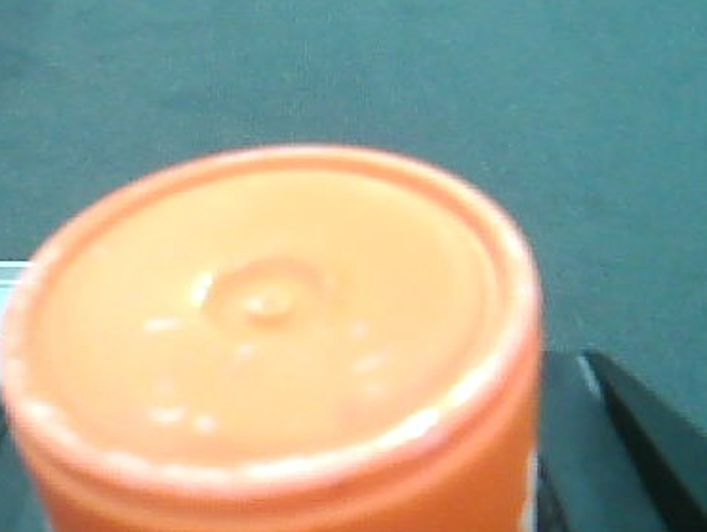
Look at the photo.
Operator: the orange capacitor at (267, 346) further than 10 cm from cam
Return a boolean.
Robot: false
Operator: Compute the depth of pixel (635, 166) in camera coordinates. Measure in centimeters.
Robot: 62.1 cm
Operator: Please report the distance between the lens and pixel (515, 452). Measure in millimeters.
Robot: 76 mm
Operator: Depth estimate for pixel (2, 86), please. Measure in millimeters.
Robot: 690 mm
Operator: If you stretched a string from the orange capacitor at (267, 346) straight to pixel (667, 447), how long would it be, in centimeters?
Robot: 4.8 cm
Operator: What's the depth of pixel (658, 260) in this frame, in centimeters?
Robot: 54.2 cm
